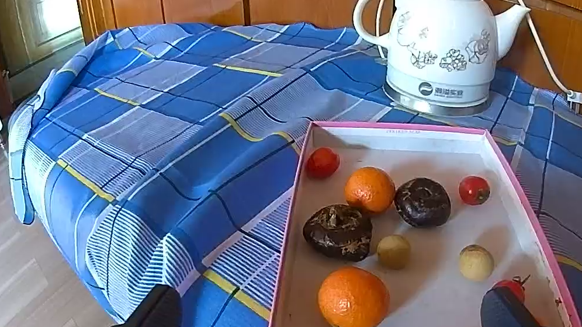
From the camera, which is not to the right of the other, the dark wrinkled fruit @ (338,232) or the white kettle? The dark wrinkled fruit
If the dark wrinkled fruit @ (338,232) should be pushed away from the white kettle, do the fingers go on its left or right side in the camera image? Right
A list sorted from nearest to farthest from the camera puts the dark wrinkled fruit @ (338,232) before the white kettle. Is that order correct or wrong? Correct
